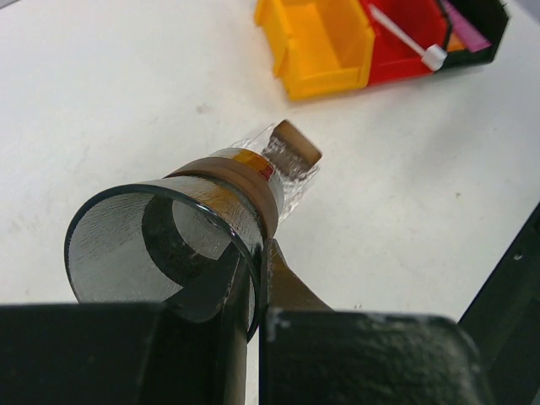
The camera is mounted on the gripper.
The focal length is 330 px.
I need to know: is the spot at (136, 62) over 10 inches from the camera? Yes.
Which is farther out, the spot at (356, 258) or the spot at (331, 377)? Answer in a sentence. Between the spot at (356, 258) and the spot at (331, 377), the more distant from the lens is the spot at (356, 258).
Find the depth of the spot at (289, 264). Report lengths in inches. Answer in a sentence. Looking through the camera, the spot at (289, 264) is about 16.2 inches away.
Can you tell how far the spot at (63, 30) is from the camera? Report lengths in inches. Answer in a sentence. In this image, the depth of the spot at (63, 30) is roughly 16.7 inches.
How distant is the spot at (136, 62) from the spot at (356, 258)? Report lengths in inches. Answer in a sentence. Measured point to point, the spot at (356, 258) and the spot at (136, 62) are 15.3 inches apart.
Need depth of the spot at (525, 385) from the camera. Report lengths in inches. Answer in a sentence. Measured from the camera, the spot at (525, 385) is 17.2 inches away.
